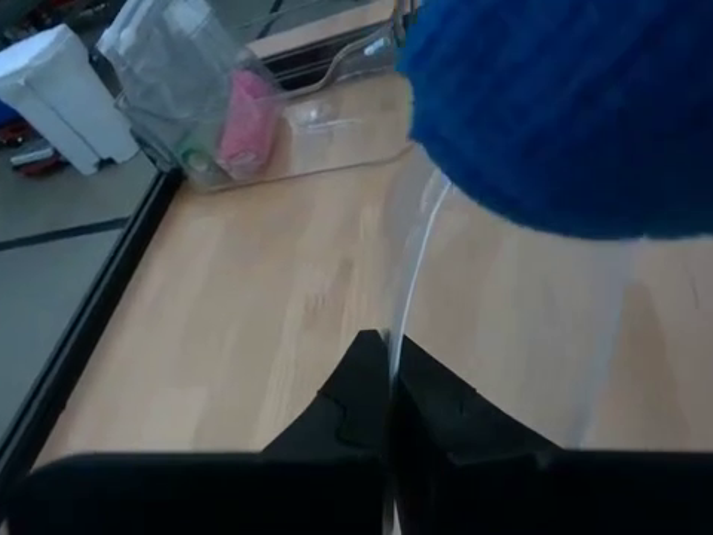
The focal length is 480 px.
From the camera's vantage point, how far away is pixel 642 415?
8.68 inches

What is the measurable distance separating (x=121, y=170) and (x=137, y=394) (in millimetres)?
2338

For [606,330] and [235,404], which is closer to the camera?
[606,330]

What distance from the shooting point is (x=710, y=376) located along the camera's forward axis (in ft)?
0.726

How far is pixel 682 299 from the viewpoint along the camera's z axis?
0.247 m

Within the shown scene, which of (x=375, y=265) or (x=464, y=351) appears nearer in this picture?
(x=464, y=351)

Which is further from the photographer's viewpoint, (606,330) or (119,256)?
(119,256)

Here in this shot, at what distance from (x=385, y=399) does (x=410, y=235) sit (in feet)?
0.880

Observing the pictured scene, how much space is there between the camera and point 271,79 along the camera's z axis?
0.494 meters

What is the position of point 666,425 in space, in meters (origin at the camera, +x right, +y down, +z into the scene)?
(0.136, 0.070, 0.215)

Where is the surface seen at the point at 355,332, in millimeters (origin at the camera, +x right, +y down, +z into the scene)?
(-1, 40, 302)

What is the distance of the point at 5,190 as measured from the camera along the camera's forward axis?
268.0cm

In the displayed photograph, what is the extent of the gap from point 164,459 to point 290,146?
0.447m

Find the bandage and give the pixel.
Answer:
(602,110)

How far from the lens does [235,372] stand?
0.312 meters

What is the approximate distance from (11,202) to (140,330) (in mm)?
2808

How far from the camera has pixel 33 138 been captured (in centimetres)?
273.1

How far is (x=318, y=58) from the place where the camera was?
529 millimetres
